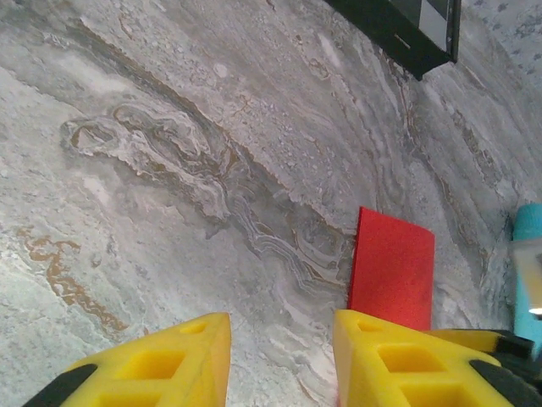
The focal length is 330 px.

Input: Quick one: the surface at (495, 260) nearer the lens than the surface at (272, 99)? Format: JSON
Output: {"value": false}
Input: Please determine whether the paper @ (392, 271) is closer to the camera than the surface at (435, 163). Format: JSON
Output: {"value": true}
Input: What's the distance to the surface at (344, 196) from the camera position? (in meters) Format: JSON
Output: {"value_m": 0.277}
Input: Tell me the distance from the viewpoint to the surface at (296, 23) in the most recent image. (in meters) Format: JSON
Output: {"value_m": 0.277}
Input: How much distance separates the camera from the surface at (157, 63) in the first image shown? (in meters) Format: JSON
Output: {"value_m": 0.208}
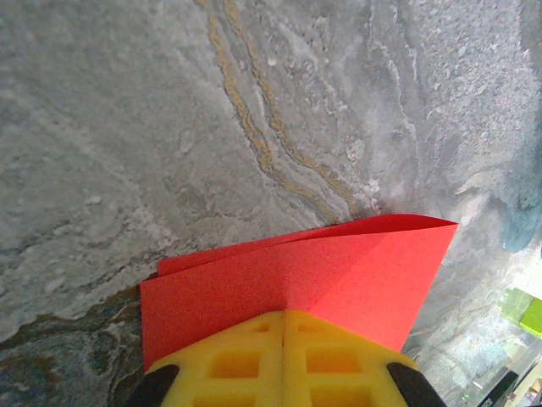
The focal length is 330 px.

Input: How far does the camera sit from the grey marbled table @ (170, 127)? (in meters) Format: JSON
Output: {"value_m": 0.055}
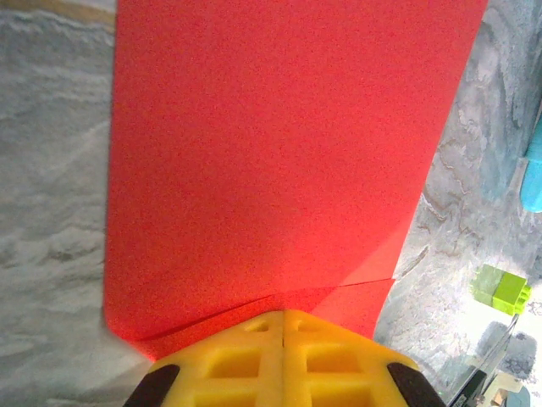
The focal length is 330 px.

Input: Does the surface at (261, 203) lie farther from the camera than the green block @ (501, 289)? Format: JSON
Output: {"value": false}
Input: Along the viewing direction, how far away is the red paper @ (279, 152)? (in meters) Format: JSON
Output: {"value_m": 0.075}
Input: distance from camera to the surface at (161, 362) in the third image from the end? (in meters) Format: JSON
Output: {"value_m": 0.072}
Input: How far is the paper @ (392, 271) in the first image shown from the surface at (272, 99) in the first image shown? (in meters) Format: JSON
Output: {"value_m": 0.180}
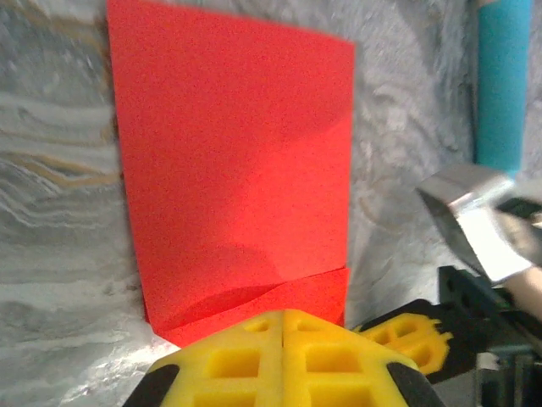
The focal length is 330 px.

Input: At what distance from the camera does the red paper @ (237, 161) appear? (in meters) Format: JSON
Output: {"value_m": 0.124}
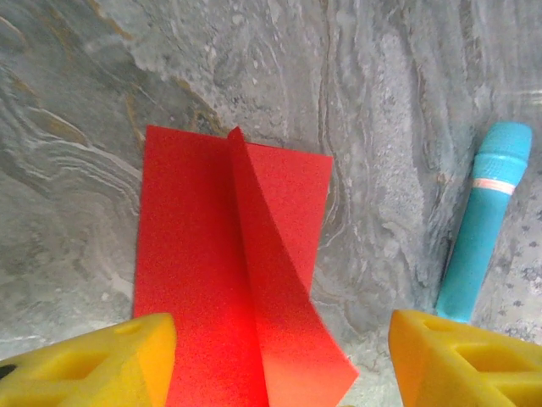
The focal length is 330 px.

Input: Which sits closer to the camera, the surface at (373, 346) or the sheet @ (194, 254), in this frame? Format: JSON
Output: {"value": "sheet @ (194, 254)"}
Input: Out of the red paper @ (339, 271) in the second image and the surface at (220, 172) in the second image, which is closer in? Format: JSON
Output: {"value": "surface at (220, 172) in the second image"}
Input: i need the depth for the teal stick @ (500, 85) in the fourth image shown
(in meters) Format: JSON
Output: {"value_m": 0.256}
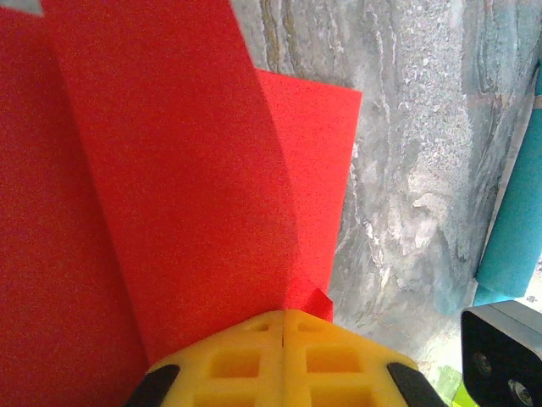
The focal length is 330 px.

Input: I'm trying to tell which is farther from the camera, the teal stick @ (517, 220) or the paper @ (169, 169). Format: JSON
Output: {"value": "teal stick"}
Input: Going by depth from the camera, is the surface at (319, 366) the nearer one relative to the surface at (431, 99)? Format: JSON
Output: {"value": true}
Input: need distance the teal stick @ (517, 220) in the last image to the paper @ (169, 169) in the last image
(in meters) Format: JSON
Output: {"value_m": 0.254}
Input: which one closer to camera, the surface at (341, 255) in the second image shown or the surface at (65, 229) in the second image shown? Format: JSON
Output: {"value": "surface at (65, 229) in the second image shown"}
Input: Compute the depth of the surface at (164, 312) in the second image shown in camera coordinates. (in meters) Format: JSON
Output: {"value_m": 0.068}
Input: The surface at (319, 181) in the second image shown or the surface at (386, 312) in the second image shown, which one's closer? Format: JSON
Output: {"value": "surface at (319, 181) in the second image shown"}
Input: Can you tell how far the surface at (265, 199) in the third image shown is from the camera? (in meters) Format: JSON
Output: {"value_m": 0.076}
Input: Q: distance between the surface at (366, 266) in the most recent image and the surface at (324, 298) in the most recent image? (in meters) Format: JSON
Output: {"value_m": 0.028}
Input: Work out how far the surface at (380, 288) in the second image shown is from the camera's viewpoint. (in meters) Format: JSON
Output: {"value_m": 0.109}
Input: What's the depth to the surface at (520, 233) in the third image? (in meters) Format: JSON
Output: {"value_m": 0.338}
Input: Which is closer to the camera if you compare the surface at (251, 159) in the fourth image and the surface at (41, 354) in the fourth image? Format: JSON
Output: {"value": "surface at (41, 354) in the fourth image"}
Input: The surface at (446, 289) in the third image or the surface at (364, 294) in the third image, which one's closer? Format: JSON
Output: {"value": "surface at (364, 294) in the third image"}
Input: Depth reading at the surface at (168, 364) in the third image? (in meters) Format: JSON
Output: {"value_m": 0.064}
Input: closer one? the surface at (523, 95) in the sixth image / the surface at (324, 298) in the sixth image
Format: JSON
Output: {"value": "surface at (324, 298) in the sixth image"}
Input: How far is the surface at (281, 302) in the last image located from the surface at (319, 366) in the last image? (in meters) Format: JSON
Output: {"value_m": 0.021}
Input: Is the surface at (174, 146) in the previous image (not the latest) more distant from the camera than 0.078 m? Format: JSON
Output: {"value": true}
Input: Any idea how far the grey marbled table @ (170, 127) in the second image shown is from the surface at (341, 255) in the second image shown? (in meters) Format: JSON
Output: {"value_m": 0.058}
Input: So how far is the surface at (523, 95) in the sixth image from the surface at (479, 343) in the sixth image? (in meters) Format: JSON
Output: {"value_m": 0.182}
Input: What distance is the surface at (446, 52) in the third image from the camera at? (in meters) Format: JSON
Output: {"value_m": 0.115}
